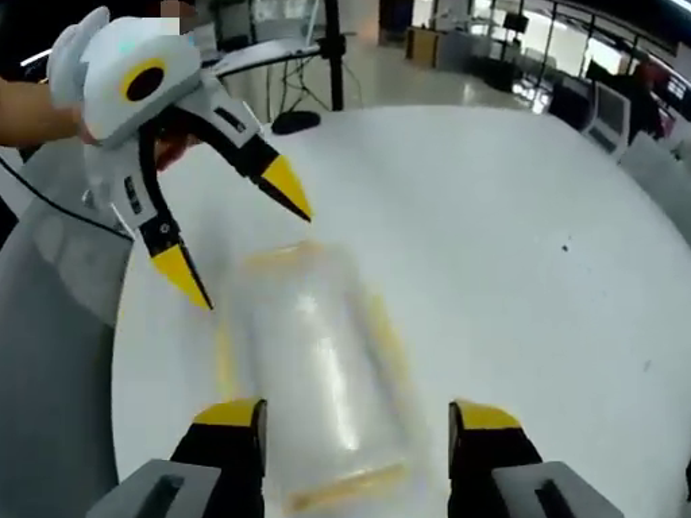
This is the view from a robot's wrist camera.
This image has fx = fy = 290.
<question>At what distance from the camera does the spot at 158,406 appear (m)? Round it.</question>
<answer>0.20</answer>
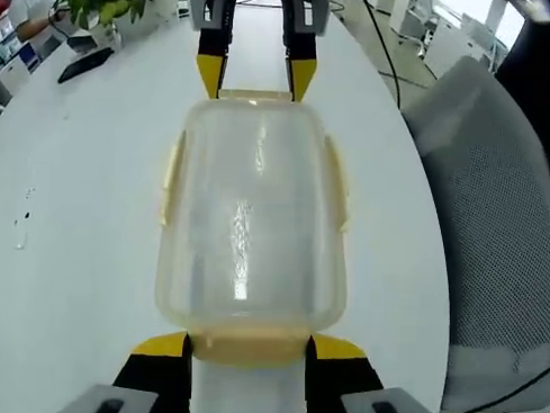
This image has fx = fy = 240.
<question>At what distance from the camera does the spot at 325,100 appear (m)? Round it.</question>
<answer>0.32</answer>
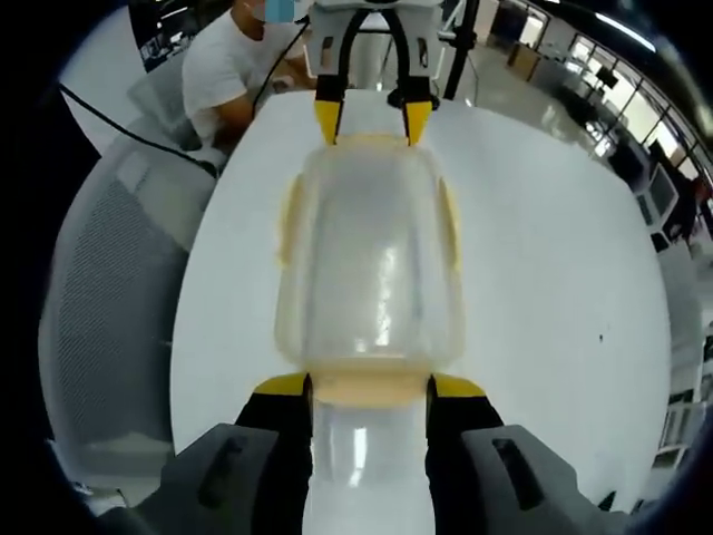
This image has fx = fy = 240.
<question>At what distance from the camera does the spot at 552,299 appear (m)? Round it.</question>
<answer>0.23</answer>
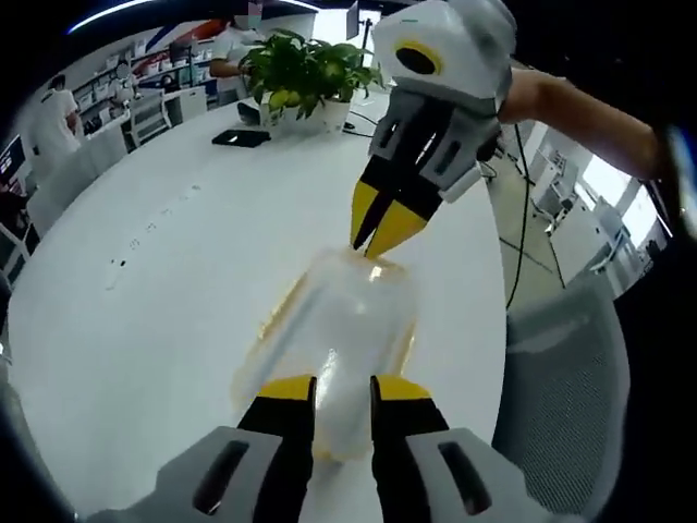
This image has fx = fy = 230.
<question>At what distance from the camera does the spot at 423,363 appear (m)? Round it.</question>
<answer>0.23</answer>
